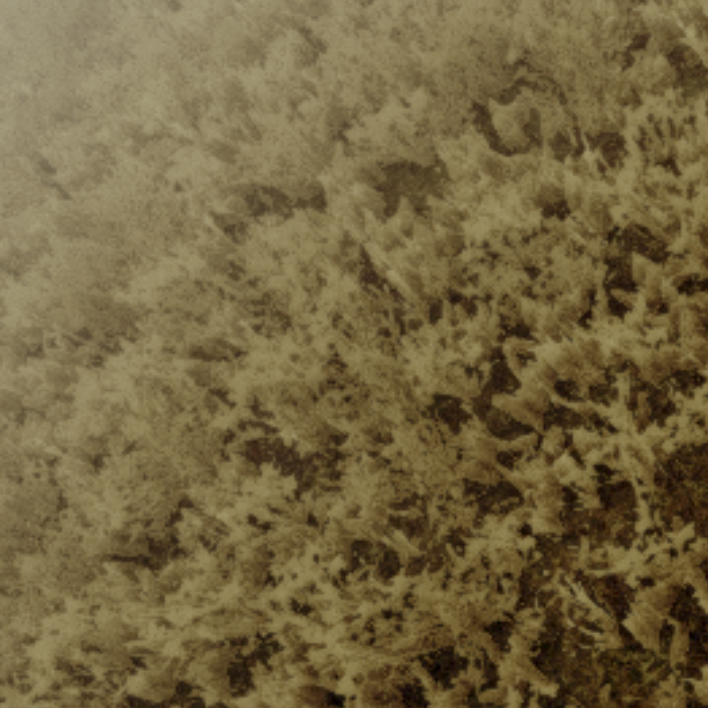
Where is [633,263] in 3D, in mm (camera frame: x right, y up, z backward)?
(1434, 463, -4194)

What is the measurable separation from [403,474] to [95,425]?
2.11m

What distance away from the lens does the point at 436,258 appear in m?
4.96

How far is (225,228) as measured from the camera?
6738mm

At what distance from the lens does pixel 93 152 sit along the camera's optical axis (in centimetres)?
782

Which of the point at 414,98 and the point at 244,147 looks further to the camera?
the point at 244,147

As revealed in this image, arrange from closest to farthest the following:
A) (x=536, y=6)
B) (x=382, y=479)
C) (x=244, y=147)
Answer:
(x=382, y=479)
(x=536, y=6)
(x=244, y=147)

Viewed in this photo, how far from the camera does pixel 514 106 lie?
5.27m

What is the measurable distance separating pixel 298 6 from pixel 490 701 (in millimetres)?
5713

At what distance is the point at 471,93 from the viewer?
5.41m

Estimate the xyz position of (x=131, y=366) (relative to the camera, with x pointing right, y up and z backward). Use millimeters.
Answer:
(-1336, -60, -5796)

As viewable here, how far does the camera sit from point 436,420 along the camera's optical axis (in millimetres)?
4825

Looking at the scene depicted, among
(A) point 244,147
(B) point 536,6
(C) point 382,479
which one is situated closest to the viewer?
(C) point 382,479

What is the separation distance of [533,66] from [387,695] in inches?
147

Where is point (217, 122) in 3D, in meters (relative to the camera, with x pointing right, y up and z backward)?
(-1.06, 1.92, -7.36)

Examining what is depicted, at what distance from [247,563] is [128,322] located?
2526 millimetres

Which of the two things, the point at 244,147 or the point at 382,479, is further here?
the point at 244,147

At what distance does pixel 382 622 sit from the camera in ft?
13.3

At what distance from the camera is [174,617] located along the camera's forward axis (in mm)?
4420

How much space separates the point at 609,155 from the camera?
4.90 m

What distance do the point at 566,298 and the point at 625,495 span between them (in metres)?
1.05

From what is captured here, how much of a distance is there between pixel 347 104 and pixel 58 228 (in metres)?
2.98

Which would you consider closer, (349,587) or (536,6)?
(349,587)
